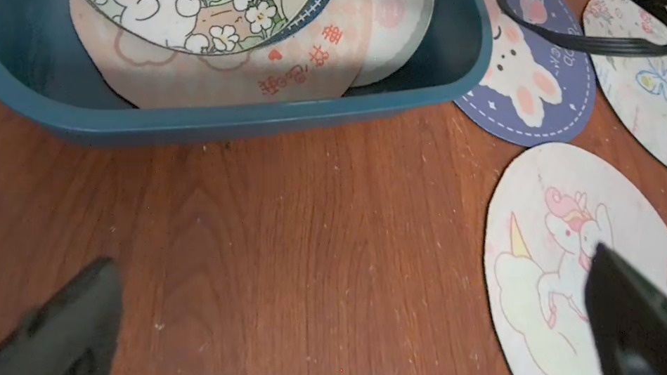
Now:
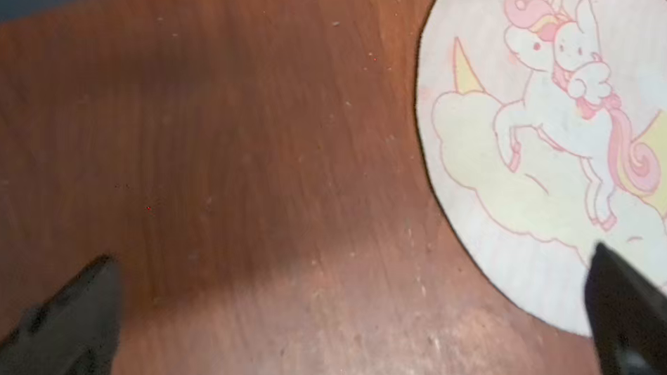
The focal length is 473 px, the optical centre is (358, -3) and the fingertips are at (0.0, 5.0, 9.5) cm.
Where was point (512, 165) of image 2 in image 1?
[550, 323]
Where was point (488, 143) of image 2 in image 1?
[533, 300]
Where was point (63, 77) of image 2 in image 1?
[270, 180]
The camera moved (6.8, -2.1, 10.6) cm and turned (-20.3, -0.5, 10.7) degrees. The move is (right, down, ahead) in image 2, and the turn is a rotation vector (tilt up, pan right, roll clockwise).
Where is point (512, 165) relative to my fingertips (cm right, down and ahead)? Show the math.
Match in image 1: (550, 323)
Lens distortion: small, but non-square pixels can throw off triangulation
Estimated depth ≈ 20.7 cm
Right of the camera ≈ 6.8 cm
Down from the camera ≈ 6.9 cm
Offset = (right, down, depth) − fingertips = (6.8, 6.9, 20.7) − (0.0, 5.0, 9.5) = (6.8, 1.9, 11.2) cm
Between the fingers? no
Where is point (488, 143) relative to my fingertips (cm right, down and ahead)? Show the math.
Match in image 1: (533, 300)
Lens distortion: small, but non-square pixels can throw off triangulation
Estimated depth ≈ 20.7 cm
Right of the camera ≈ 5.7 cm
Down from the camera ≈ 6.0 cm
Offset = (right, down, depth) − fingertips = (5.7, 6.0, 20.7) − (0.0, 5.0, 9.5) = (5.7, 1.0, 11.2) cm
Between the fingers? no
